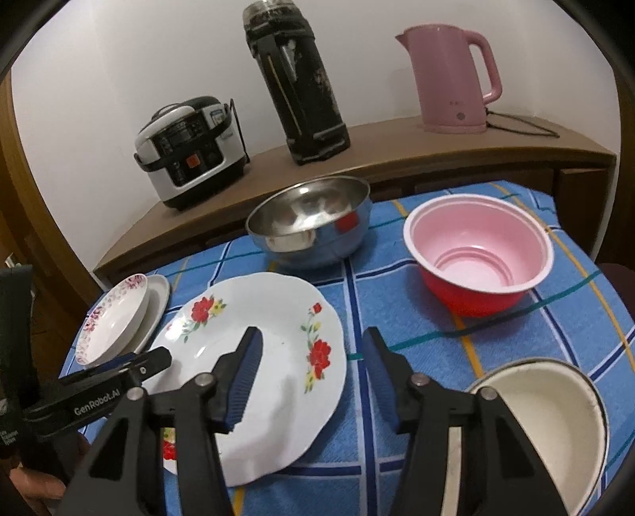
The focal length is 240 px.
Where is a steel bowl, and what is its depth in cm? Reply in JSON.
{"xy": [331, 224], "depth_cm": 18.7}
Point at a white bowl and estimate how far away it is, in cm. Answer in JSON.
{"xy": [113, 321], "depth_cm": 29.0}
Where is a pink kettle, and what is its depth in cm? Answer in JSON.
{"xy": [453, 101], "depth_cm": 29.8}
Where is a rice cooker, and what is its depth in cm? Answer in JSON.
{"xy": [190, 149], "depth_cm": 35.6}
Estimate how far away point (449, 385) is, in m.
0.12
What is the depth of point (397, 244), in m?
0.23
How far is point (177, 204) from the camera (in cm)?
42.3
